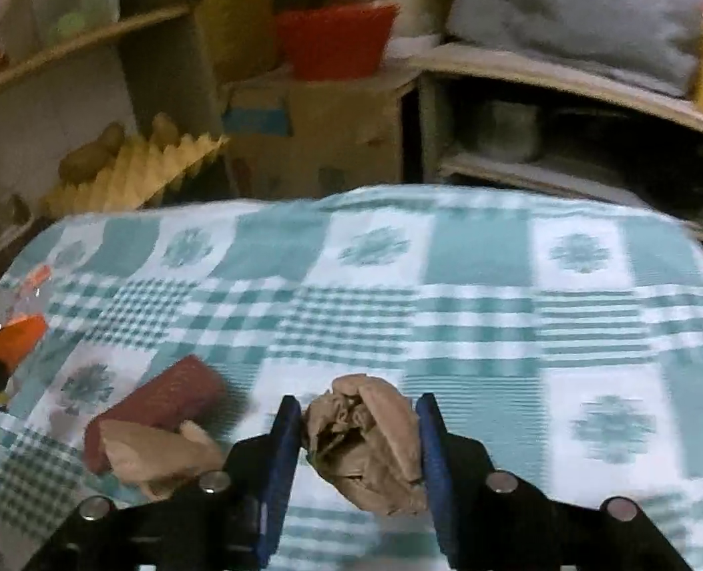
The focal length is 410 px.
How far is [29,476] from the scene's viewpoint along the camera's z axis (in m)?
0.173

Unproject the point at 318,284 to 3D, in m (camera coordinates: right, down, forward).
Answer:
(-0.022, -0.001, 0.282)

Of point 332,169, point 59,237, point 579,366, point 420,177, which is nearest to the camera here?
point 579,366

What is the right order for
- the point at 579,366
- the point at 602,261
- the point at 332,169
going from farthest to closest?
the point at 332,169 → the point at 602,261 → the point at 579,366

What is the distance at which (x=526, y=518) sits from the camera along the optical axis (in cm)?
5.9

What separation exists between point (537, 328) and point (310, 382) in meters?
0.139

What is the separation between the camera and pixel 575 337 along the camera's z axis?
223mm

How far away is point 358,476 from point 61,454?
0.198 metres

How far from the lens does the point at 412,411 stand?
0.380ft

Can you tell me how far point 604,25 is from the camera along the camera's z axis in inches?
18.44

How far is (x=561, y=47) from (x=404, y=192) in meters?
0.521

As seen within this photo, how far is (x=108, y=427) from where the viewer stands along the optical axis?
0.450 feet

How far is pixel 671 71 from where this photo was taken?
441mm

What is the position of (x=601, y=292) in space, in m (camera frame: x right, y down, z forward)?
(0.174, 0.004, 0.248)

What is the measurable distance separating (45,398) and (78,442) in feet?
0.188

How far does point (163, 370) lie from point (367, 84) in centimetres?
52.6

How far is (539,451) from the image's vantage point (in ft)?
0.565

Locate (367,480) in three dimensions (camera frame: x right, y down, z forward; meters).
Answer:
(0.005, 0.058, 0.113)

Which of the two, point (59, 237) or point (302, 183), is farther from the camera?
point (302, 183)

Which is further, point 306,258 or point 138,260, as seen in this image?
point 138,260

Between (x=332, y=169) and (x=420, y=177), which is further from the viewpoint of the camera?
(x=420, y=177)

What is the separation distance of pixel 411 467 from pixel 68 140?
2.825ft

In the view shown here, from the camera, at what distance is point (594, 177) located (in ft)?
2.133
